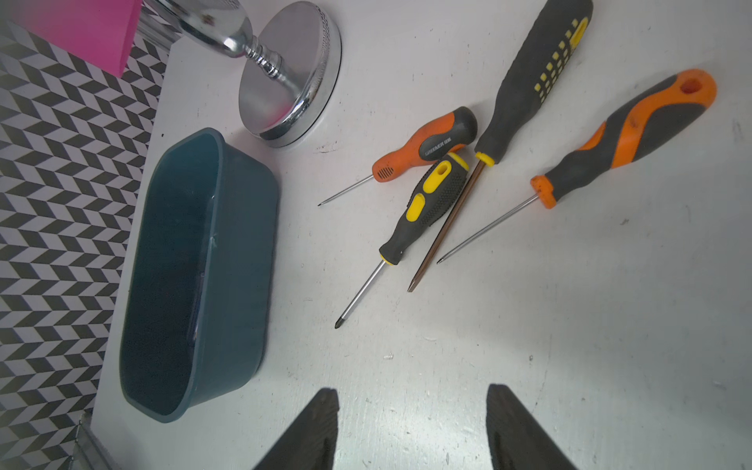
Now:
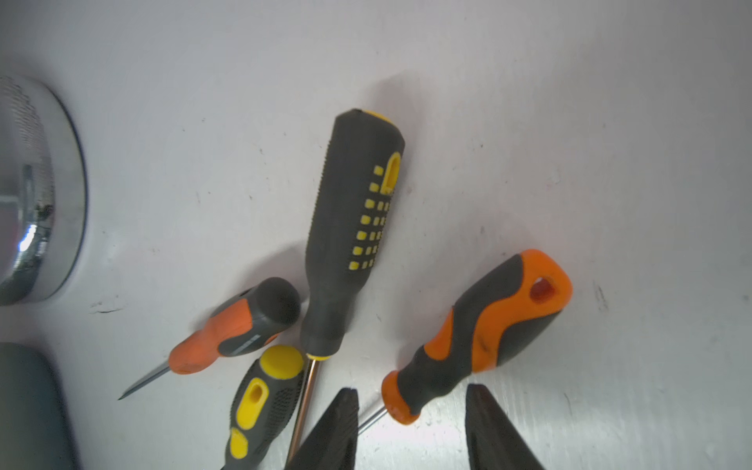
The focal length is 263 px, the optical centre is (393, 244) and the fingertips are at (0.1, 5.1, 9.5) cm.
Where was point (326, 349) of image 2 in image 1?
[496, 152]
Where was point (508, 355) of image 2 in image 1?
[648, 148]
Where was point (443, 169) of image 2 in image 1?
[613, 45]
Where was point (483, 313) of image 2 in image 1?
[636, 105]
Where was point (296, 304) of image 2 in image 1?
[475, 130]
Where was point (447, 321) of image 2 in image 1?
[600, 127]
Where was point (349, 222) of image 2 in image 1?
[545, 54]
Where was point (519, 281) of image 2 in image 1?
[672, 82]
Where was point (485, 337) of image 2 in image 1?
[636, 117]
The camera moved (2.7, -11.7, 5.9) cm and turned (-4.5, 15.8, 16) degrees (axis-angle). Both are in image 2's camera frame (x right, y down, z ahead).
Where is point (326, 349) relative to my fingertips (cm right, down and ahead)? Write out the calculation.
Same point in image 1: (496, 152)
Lens distortion: small
With the camera's turn undone = (496, 152) rotated by (4.5, -15.8, -16) degrees = (391, 119)
Parallax in y = 119 - 349 = -230 px
Pixels from centre = 119 - 244 = -125 px
Depth = (focal length * move down - pixels from centre * move ahead) / parallax = (263 * (-11.7) - (-125) * 5.9) / (-230) = (-3077.1 - (-737.5)) / (-230) = -2339.6 / (-230) = 10.2 cm
Right of the camera ~ -2.6 cm
Down from the camera ~ 3.8 cm
From the fingertips = (right, down, depth) - fingertips = (-2.6, 3.8, 10.2) - (0.1, 5.1, 9.5) = (-2.7, -1.3, 0.7) cm
Between the fingers? maybe
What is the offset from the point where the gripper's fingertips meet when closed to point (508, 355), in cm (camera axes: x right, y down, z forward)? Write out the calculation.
Same point in image 1: (648, 148)
Lens distortion: small
With the camera's turn undone = (648, 148) rotated by (4.5, -15.8, -16) degrees = (510, 95)
Parallax in y = 95 - 355 = -260 px
Pixels from centre = 95 - 244 = -149 px
Depth = (focal length * move down - pixels from centre * move ahead) / parallax = (263 * (-11.7) - (-149) * 5.9) / (-260) = (-3077.1 - (-879.1)) / (-260) = -2198 / (-260) = 8.5 cm
Right of the camera ~ 3.7 cm
Down from the camera ~ 3.3 cm
From the fingertips = (right, down, depth) - fingertips = (3.7, 3.3, 8.5) - (0.1, 5.1, 9.5) = (3.6, -1.8, -1.0) cm
Between the fingers? no
